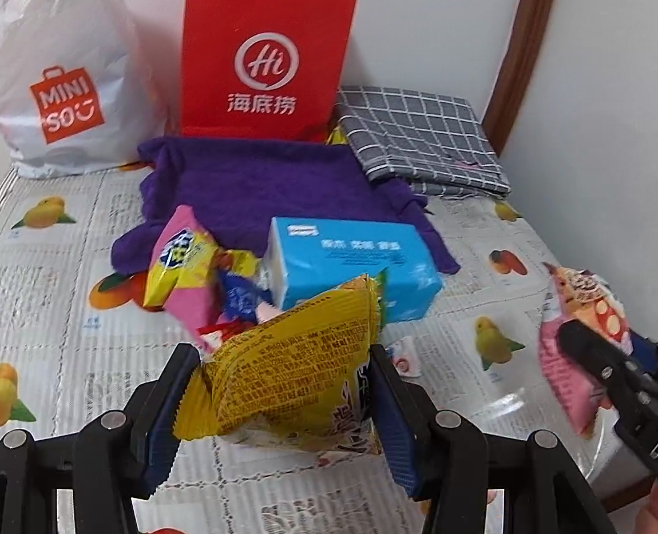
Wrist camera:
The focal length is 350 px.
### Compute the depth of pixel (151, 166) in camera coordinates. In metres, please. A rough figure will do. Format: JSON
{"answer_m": 0.43}

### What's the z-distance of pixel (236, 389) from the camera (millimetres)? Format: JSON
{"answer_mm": 88}

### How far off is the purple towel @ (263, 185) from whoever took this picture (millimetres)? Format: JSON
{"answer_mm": 451}

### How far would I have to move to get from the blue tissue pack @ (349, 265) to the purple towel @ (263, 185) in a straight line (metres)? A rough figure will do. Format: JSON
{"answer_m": 0.21}

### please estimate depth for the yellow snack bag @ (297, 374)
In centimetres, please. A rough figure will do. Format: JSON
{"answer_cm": 9}

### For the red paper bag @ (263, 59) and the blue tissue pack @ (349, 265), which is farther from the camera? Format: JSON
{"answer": "red paper bag"}

